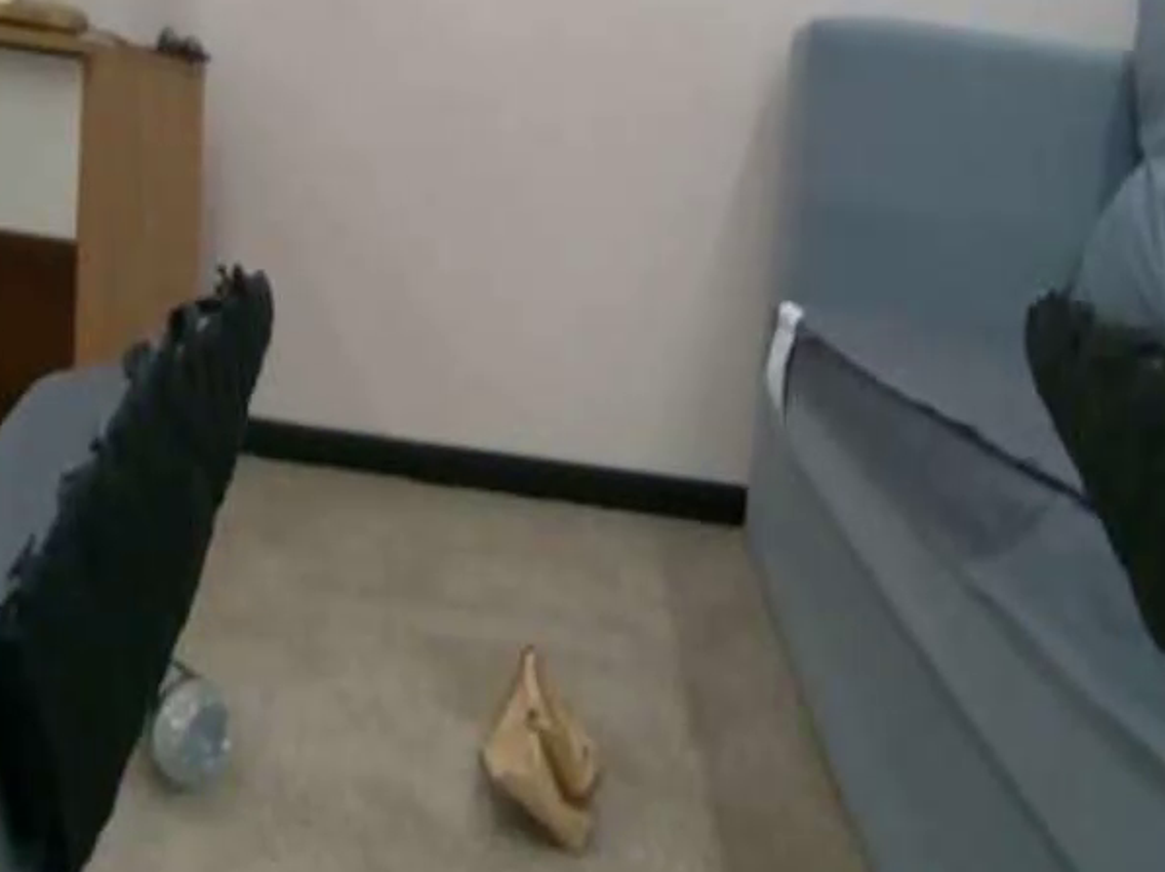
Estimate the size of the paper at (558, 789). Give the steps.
True size ≈ 13.1 cm
Endpoints: (503, 702), (589, 837)
Size in the image = √((589 − 503)² + (837 − 702)²) = 160 px
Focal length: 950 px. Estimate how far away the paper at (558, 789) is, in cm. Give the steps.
Distance from the camera = focal length × true size / size in the image = 950 × 13.1 / 160 = 77.8 cm
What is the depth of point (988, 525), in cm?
56.1
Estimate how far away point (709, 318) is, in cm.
142.9
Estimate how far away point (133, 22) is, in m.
1.375
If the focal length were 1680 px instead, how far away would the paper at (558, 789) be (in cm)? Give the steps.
Distance from the camera = focal length × true size / size in the image = 1680 × 13.1 / 160 = 137.6 cm
